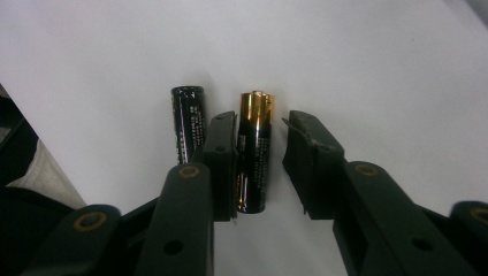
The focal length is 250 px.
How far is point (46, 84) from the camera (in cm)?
12.8
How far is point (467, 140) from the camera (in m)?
0.100
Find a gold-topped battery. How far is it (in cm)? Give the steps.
Pixel: (257, 100)
Edges: (257, 91), (257, 124)
Size in pixels = 124 - 91 = 33 px
True size ~ 1.2 cm
Distance = focal length * true size / size in pixels = 250 * 1.2 / 33 = 9.1 cm
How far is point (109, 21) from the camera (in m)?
0.119
